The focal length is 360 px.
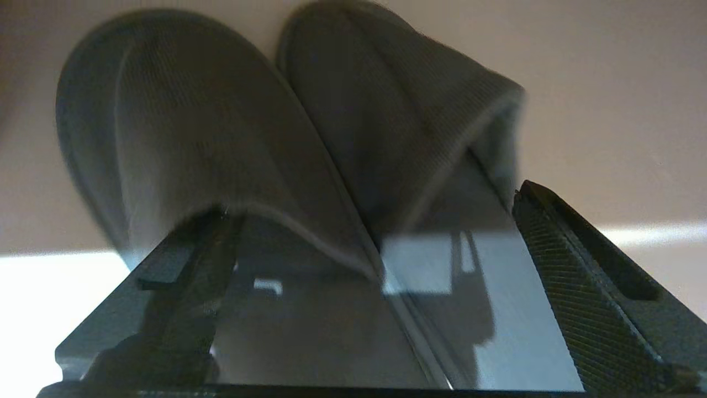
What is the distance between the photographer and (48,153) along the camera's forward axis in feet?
0.567

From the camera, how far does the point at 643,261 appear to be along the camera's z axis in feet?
0.794

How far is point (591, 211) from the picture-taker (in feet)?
0.807

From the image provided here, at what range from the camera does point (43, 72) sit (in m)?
0.181

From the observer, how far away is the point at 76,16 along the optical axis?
0.624ft

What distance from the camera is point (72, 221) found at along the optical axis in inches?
6.55

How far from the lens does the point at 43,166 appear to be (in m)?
0.171

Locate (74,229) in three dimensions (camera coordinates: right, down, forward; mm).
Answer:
(-131, 12, 165)

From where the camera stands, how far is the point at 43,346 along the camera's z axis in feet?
0.488

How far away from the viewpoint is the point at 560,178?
0.248 m

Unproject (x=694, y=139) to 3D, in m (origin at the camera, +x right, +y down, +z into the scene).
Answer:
(0.278, -0.053, 0.289)

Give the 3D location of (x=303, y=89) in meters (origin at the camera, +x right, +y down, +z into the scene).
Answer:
(-0.023, -0.051, 0.159)
